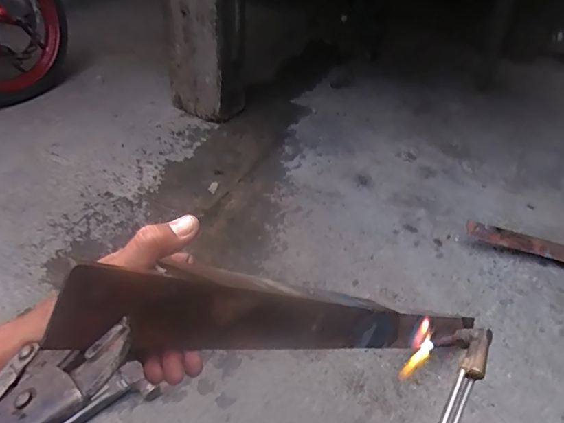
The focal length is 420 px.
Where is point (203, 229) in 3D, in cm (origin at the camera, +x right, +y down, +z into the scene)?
(-18.3, 4.3, 97.6)

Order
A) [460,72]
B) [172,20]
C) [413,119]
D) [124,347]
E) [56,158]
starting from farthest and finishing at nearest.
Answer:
[460,72]
[413,119]
[172,20]
[56,158]
[124,347]

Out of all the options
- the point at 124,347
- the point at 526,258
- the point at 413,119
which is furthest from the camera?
the point at 413,119

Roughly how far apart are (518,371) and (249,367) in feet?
1.590

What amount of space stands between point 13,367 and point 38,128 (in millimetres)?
1134

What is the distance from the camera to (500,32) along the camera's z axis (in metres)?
1.679

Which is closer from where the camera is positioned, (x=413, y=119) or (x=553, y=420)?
(x=553, y=420)

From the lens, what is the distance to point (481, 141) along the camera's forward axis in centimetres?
137.8

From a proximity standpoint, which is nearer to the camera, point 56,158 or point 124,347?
point 124,347

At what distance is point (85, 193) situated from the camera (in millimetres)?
1038

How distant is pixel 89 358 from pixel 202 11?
114.0cm

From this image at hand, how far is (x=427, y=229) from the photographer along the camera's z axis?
3.406 ft

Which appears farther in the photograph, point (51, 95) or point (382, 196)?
point (51, 95)

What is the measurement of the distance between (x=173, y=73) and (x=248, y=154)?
14.71 inches

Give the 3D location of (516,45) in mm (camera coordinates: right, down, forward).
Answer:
(1165, -822, 2069)

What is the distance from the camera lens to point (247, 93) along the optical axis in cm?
144.9

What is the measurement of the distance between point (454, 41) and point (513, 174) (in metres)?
0.724

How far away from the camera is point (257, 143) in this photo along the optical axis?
1.297 m

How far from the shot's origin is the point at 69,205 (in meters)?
1.005

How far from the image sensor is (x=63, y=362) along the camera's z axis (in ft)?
0.775

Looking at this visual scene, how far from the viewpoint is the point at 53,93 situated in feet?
4.476

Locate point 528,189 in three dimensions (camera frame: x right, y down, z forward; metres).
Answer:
(0.716, -0.065, 1.211)

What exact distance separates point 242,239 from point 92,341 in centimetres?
74.3
